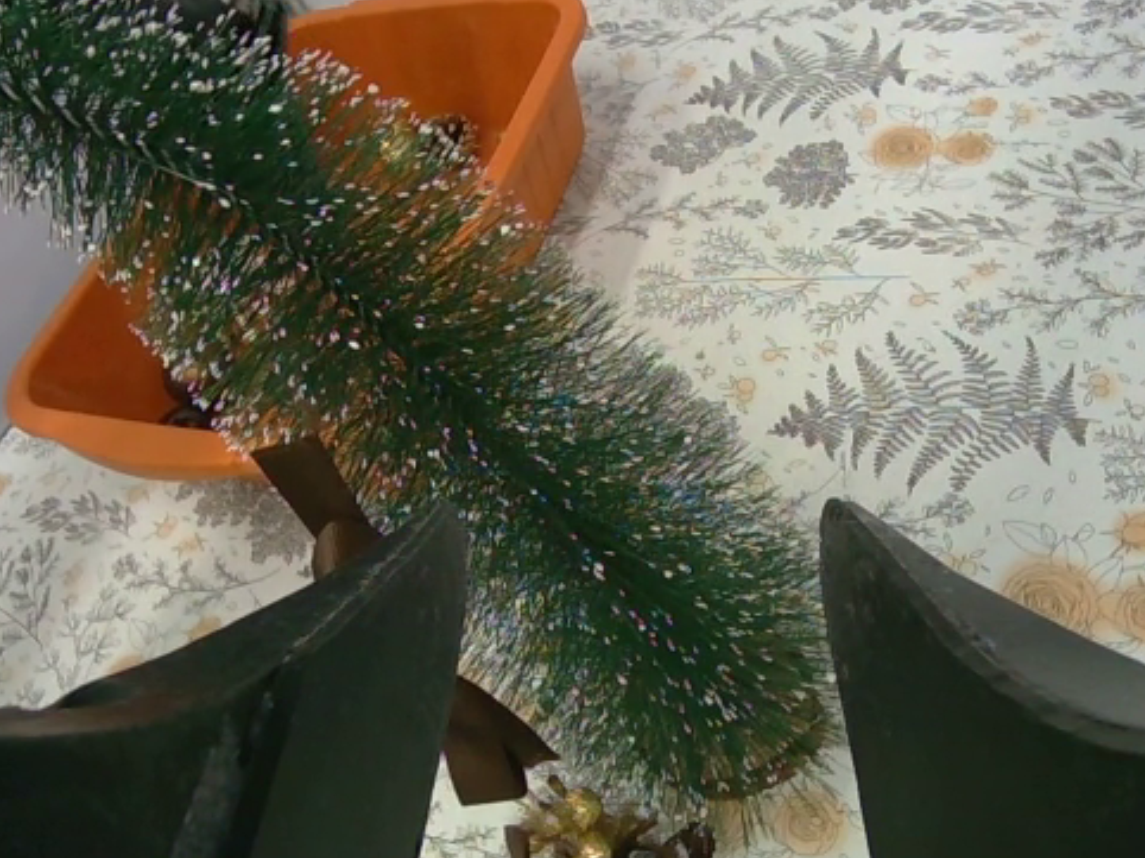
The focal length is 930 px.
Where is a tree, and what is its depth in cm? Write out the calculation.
Position in the image: (319, 250)
Edge pixels: (291, 436), (512, 207)
Apparent span = √((512 - 291)² + (436 - 207)²) = 318 px
Physical span ≈ 7.9 cm
Distance from the camera = focal length × physical span / apparent span = 930 × 7.9 / 318 = 23.1 cm
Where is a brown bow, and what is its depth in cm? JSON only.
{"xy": [492, 749], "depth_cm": 25.5}
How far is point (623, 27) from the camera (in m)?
0.76
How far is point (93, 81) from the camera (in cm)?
18.9
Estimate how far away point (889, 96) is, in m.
0.62
